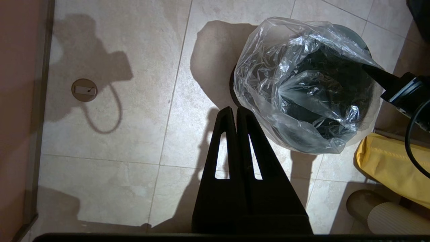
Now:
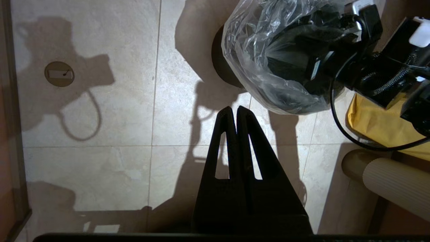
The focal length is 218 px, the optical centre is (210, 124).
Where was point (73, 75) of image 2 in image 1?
[96, 92]
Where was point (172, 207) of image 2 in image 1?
[171, 227]
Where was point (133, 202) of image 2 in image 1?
[134, 218]
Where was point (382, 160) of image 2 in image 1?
[389, 205]
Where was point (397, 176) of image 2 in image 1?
[405, 225]
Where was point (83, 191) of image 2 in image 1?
[89, 202]
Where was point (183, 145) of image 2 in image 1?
[190, 167]
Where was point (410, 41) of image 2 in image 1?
moved
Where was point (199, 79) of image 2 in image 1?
[212, 106]
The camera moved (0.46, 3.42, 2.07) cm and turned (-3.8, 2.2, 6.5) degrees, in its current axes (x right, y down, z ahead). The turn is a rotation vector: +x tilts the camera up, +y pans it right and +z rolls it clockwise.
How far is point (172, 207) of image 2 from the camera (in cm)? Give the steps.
Same point in image 1: (171, 227)
Lens distortion: small
Corrected for the turn = (171, 227) rotated by (3.8, -2.2, -6.5) degrees = (174, 215)
Parallax in y = 215 − 207 = 8 px, too small to triangulate
Depth by eye ≈ 71.4 cm
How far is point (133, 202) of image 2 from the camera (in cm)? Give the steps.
Same point in image 1: (134, 218)
Lens distortion: small
Corrected for the turn = (134, 218) rotated by (3.8, -2.2, -6.5) degrees = (137, 211)
Parallax in y = 211 − 202 = 9 px, too small to triangulate
Depth by eye ≈ 66.4 cm
